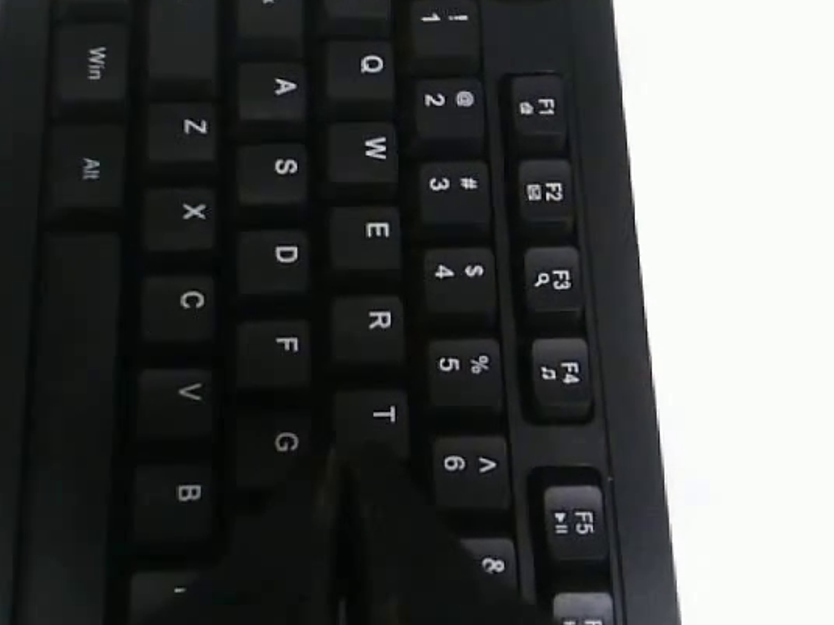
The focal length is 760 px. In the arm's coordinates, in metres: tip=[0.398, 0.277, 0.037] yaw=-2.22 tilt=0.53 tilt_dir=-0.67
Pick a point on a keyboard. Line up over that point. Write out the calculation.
Keyboard: at (279, 223)
Where the gripper would land: (337, 524)
Offset right in the image ≈ -0.013 m
Offset up in the image ≈ 0.060 m
Image right, in the arm's axes = (cos(yaw), sin(yaw)) = (cos(-2.22), sin(-2.22)) = (-0.605, -0.797)
Image up, in the arm's axes = (-sin(yaw), cos(yaw)) = (0.797, -0.605)
Move = offset right × image right + offset up × image up = -0.013 × (-0.605, -0.797) + 0.060 × (0.797, -0.605) = (0.056, -0.026) m
Goal = tip + move = (0.398, 0.277) + (0.056, -0.026) = (0.454, 0.251) m
Distance to move = √(0.056² + (-0.026)²) = 0.062 m
Lined up before moving (within 0.02 m)? 0.062 ≥ 0.02, so no
